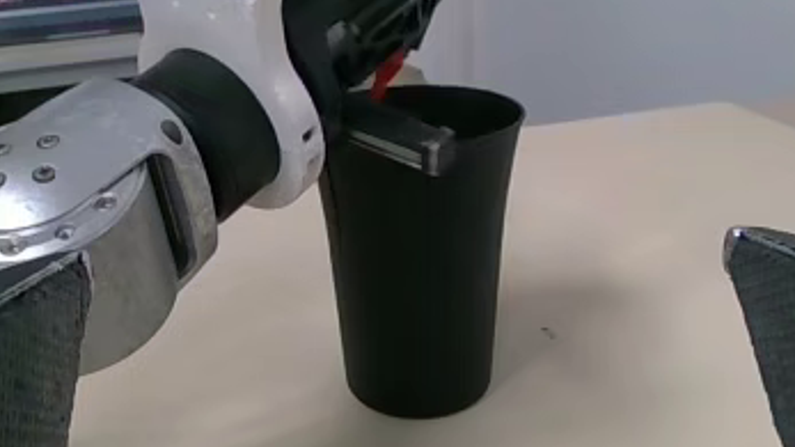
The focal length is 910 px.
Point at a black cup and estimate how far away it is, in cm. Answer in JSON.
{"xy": [424, 253], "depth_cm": 30.8}
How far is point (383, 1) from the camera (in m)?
0.28
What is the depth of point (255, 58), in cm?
23.3
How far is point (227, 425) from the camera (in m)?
0.35
